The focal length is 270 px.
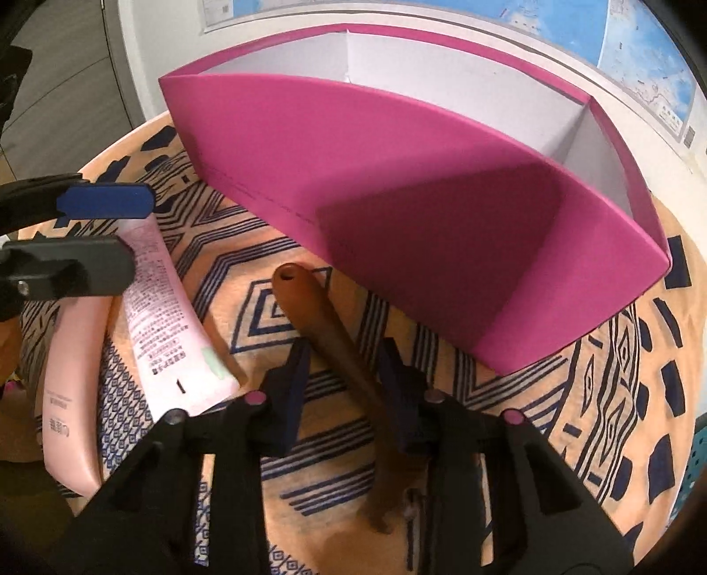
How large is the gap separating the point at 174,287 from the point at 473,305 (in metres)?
0.147

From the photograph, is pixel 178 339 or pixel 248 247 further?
pixel 248 247

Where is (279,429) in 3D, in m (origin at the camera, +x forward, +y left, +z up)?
(0.066, 0.018, -0.042)

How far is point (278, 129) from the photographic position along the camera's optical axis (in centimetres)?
9.6

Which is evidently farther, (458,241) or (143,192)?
(143,192)

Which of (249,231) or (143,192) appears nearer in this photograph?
(143,192)

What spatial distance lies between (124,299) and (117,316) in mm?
32

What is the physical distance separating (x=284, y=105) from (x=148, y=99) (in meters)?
1.417

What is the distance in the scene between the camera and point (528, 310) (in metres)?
0.078

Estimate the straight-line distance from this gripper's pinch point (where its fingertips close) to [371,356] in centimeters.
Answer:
1.3

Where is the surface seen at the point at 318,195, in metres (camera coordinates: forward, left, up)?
(0.114, 0.011, 0.036)

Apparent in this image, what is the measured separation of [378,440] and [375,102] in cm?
12.6

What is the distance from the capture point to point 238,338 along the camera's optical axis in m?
0.132

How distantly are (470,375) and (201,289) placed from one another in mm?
158

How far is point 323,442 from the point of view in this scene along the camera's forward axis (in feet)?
0.340

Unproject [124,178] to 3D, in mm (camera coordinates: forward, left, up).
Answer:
(229, 260, 118)

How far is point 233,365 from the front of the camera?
0.123 meters

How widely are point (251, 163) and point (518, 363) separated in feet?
0.546

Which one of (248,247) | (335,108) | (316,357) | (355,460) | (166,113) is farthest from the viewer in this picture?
(166,113)

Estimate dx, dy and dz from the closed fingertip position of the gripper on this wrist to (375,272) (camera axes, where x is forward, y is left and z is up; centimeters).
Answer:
(0.1, -1.5, 3.9)

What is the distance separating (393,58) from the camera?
23.4cm

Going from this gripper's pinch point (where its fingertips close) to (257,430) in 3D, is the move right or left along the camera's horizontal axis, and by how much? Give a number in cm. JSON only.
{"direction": "left", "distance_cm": 2.5}

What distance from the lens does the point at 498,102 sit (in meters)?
0.202

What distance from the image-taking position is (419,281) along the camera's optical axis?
112mm

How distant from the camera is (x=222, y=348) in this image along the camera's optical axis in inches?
5.04

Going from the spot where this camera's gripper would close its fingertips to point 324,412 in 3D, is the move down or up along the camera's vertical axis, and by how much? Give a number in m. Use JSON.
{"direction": "down", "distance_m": 0.024}

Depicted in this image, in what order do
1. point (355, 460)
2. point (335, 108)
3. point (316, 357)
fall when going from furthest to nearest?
point (316, 357), point (355, 460), point (335, 108)
